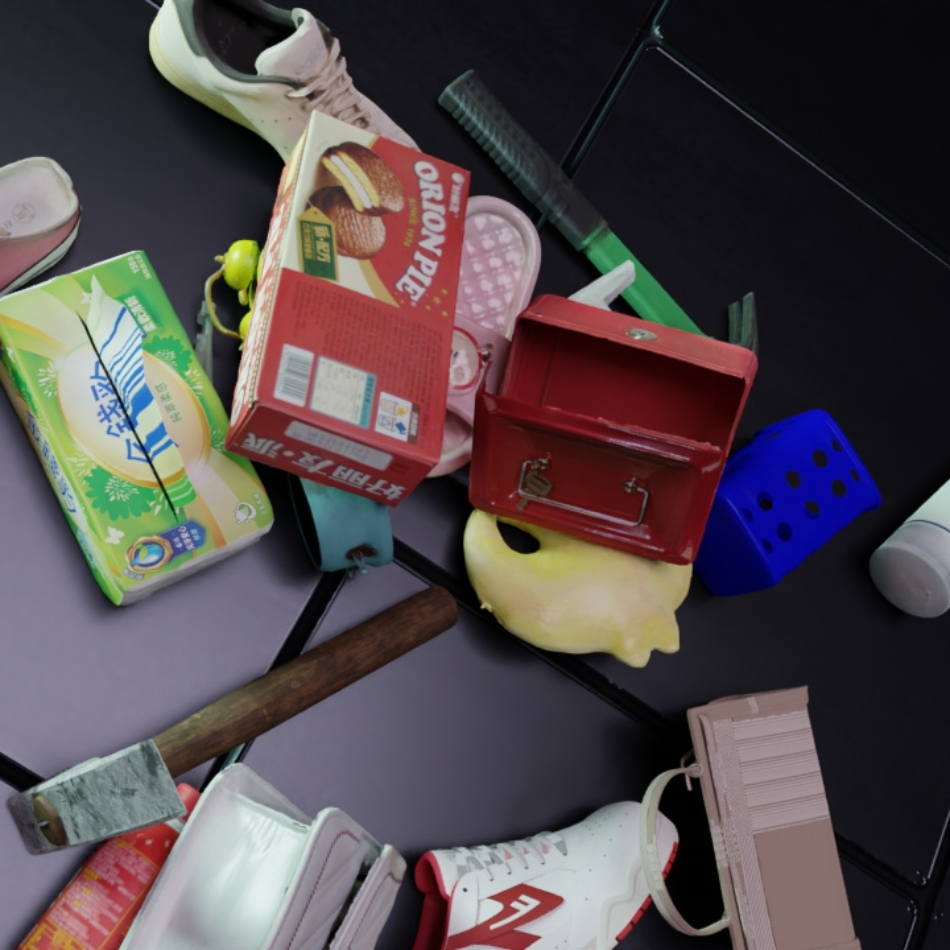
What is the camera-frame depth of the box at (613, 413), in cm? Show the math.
Edges: (478, 393), (726, 462)
Physical size across the line of sight ≈ 16.7 cm
Size in pixels = sqrt((726 - 478)^2 + (462 - 393)^2) = 257 px
Focal length ≈ 1210 px
Depth = focal length * physical size / size in pixels = 1210 * 16.7 / 257 = 78.6 cm
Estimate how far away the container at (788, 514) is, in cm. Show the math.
Edges: (693, 566), (852, 445)
Physical size across the line of sight ≈ 14.3 cm
Size in pixels = sqrt((852 - 693)^2 + (566 - 445)^2) = 200 px
Depth = focal length * physical size / size in pixels = 1210 * 14.3 / 200 = 86.5 cm
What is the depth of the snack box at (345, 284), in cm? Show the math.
Edges: (395, 141), (320, 483)
Physical size across the line of sight ≈ 21.4 cm
Size in pixels = sqrt((395 - 320)^2 + (483 - 141)^2) = 350 px
Depth = focal length * physical size / size in pixels = 1210 * 21.4 / 350 = 74.0 cm
